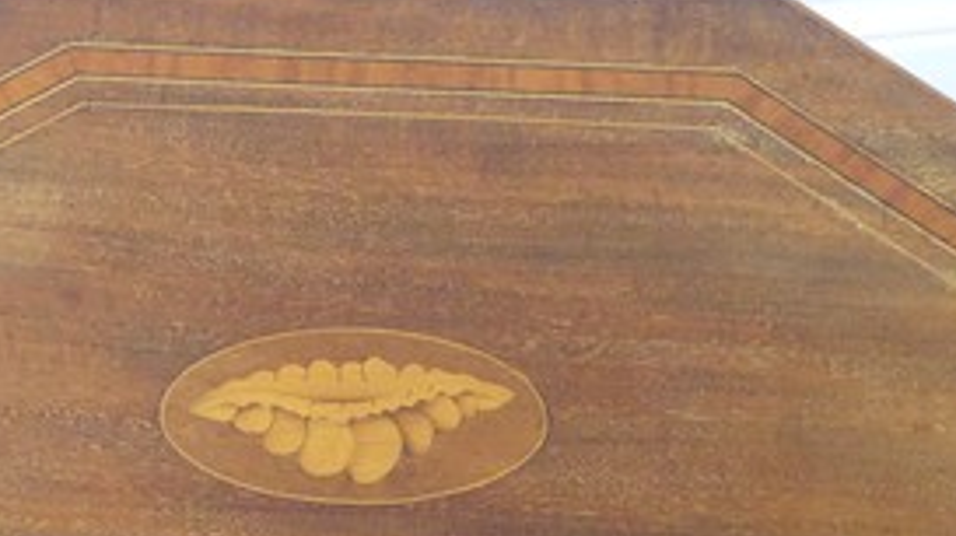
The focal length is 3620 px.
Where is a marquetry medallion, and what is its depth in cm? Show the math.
Position in the image: (355, 418)
Opposite edges: (162, 411), (544, 422)
Size in the image = √((544 - 162)² + (422 - 411)²) = 382 px
Actual size ≈ 13.0 cm
Distance from the camera = focal length · actual size / size in the image = 3620 · 13.0 / 382 = 123.2 cm
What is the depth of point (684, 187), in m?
1.297
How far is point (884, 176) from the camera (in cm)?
129.6
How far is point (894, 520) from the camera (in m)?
1.203
